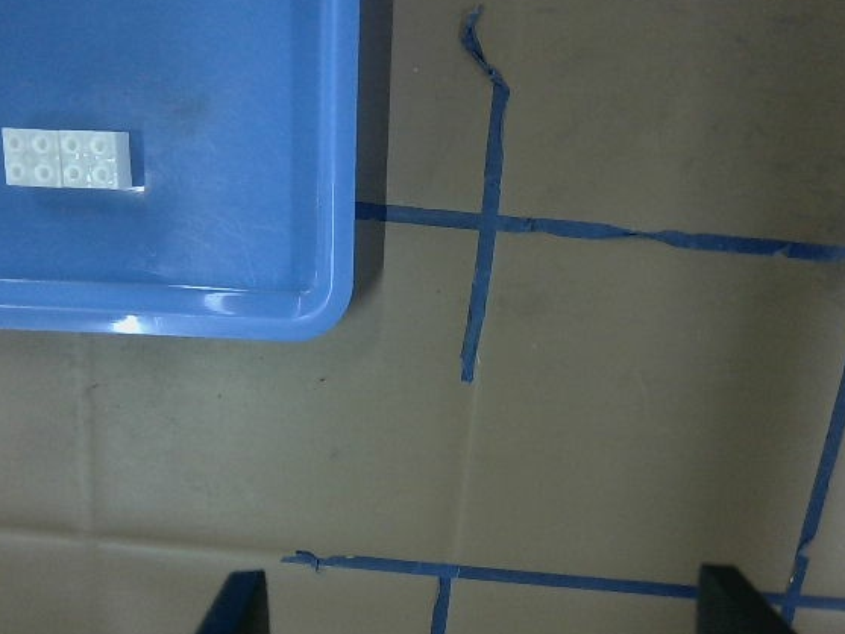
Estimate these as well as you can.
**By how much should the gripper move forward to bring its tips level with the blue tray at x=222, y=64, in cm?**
about 26.4 centimeters

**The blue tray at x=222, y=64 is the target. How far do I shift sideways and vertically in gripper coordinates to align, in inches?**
5.1 inches to the left, 7.1 inches up

